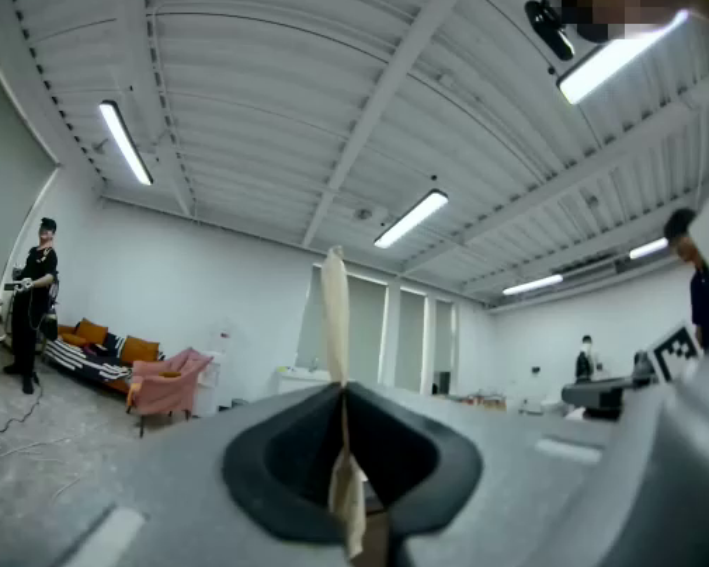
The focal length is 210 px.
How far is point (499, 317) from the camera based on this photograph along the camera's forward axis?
188.02 inches

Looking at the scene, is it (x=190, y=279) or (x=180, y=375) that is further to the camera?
(x=190, y=279)

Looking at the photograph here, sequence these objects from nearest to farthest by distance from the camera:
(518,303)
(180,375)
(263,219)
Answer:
(180,375), (263,219), (518,303)

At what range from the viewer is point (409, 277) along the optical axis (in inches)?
154.75

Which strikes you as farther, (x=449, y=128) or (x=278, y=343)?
(x=278, y=343)

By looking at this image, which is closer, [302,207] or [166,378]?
[166,378]

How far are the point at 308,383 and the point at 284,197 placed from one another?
2.320m

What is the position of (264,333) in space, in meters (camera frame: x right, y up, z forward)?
(-1.256, -0.711, 2.782)

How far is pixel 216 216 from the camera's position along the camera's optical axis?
105.77 inches

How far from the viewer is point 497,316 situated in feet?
15.784

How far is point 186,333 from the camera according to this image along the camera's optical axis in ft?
7.548

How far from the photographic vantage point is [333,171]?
1.820 metres

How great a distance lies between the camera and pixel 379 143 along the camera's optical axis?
1603mm

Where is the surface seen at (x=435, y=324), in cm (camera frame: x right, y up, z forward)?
(165.6, -84.1, 416.9)

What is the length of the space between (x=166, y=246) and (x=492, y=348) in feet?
22.721

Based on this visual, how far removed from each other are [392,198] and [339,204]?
637 millimetres

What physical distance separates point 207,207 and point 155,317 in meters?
1.755

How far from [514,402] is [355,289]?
3932 millimetres

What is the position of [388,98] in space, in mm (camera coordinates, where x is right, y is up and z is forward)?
(242, 1204, 1118)

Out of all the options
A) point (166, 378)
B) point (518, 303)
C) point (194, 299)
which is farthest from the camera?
point (518, 303)

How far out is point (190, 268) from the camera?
8.274 ft

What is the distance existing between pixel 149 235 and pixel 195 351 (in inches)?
79.67

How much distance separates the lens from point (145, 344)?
1893mm
